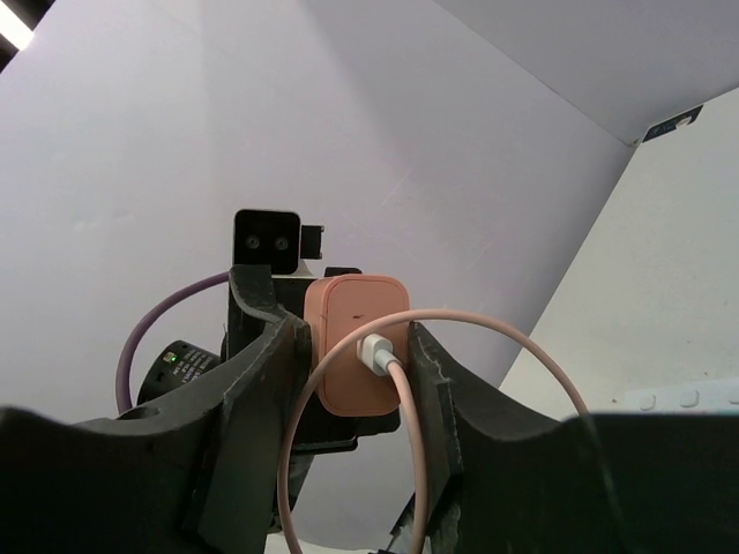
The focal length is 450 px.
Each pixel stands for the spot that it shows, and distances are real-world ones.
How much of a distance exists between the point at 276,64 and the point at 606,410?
2.349 ft

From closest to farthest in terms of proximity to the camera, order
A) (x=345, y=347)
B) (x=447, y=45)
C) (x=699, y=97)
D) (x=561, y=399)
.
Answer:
1. (x=345, y=347)
2. (x=561, y=399)
3. (x=699, y=97)
4. (x=447, y=45)

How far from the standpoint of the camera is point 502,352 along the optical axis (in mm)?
807

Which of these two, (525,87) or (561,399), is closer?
(561,399)

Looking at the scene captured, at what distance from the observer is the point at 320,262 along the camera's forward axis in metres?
0.77

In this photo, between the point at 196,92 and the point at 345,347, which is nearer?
the point at 345,347

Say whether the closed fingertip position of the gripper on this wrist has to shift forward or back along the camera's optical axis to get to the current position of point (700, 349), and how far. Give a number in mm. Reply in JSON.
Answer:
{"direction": "forward", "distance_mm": 302}

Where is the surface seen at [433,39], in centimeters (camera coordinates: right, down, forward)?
(11.5, -43.9, 80.7)

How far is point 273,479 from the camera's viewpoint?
12.9 centimetres

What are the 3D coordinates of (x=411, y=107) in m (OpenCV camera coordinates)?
(0.074, -0.311, 0.797)

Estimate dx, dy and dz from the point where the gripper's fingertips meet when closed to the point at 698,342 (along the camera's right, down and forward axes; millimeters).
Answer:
(343, 43, 309)

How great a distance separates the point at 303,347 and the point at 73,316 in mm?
701

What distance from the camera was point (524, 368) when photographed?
0.73 meters

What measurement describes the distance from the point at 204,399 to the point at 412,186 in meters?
0.74

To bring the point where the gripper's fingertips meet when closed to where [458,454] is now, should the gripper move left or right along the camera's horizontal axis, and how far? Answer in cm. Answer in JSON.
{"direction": "right", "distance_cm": 2.1}

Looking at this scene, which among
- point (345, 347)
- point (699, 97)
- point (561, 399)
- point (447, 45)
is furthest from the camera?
point (447, 45)

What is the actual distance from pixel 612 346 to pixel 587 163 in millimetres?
428

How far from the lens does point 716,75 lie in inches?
25.43

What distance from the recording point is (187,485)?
0.07 meters

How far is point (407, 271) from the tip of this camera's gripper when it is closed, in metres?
0.64

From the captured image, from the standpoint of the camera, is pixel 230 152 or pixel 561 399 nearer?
pixel 561 399

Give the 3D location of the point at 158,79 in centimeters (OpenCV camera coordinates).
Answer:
(-34.3, -33.3, 72.8)

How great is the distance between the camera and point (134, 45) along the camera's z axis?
72.3cm

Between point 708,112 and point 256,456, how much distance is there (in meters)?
0.82

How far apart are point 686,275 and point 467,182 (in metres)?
0.39

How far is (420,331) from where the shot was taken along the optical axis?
0.14 metres

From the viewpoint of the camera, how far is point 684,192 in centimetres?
61.2
